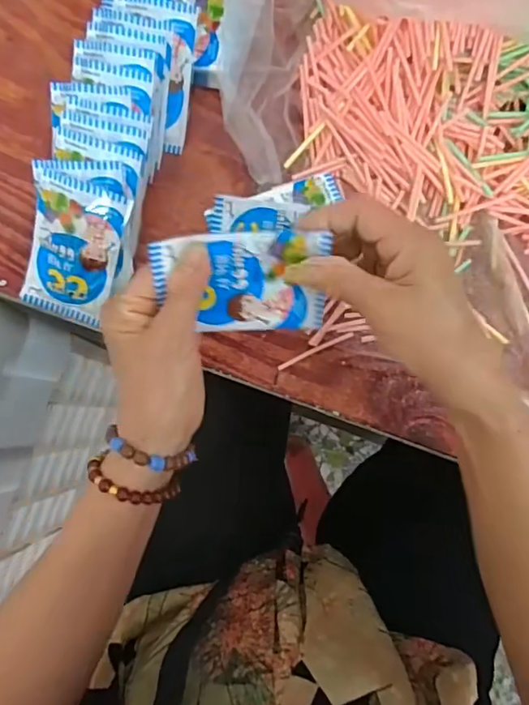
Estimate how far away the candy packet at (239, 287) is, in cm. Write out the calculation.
Opposite edges: (146, 255), (332, 251)
Actual size ≈ 11.1 cm
Size in the image = √((332 − 146)² + (255 − 251)²) = 186 px
Focal length ≈ 530 px
Distance = focal length × actual size ÷ size in the image = 530 × 11.1 ÷ 186 = 31.6 cm
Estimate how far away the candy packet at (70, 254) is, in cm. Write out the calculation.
Opposite edges: (116, 170), (94, 328)
Actual size ≈ 11.9 cm
Size in the image = √((116 − 94)² + (328 − 170)²) = 160 px
Distance = focal length × actual size ÷ size in the image = 530 × 11.9 ÷ 160 = 39.4 cm
